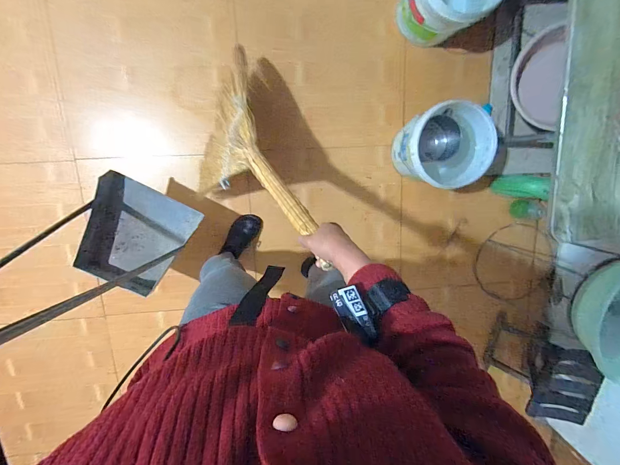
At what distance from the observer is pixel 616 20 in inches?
24.86

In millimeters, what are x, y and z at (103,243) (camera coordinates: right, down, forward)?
(-647, 33, 937)

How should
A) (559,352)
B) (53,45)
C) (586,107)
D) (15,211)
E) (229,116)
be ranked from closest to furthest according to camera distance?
(586,107), (229,116), (53,45), (15,211), (559,352)

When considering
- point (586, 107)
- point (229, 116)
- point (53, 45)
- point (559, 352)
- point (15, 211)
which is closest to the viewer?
point (586, 107)

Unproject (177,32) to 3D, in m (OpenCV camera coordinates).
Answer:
(-0.461, -0.698, 1.042)

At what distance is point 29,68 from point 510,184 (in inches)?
71.54

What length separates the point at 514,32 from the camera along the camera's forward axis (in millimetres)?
1088

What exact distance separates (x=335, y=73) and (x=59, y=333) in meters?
1.622

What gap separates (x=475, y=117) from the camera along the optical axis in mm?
987

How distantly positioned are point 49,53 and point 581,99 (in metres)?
1.578

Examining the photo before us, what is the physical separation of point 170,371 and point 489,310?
4.908 feet

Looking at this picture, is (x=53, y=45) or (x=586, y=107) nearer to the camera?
(x=586, y=107)

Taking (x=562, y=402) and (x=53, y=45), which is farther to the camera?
(x=562, y=402)

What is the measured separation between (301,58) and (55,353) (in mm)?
1654

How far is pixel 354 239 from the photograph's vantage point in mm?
1260

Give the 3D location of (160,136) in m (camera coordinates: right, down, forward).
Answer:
(-0.580, -0.373, 1.157)

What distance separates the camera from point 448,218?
1282 mm

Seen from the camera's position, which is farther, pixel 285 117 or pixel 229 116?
pixel 285 117

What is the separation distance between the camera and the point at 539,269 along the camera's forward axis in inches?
52.23

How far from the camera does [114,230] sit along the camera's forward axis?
37.66 inches

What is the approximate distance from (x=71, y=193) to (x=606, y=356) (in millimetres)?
2123

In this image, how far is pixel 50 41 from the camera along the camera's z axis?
1017mm

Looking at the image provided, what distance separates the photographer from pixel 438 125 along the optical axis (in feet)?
3.273
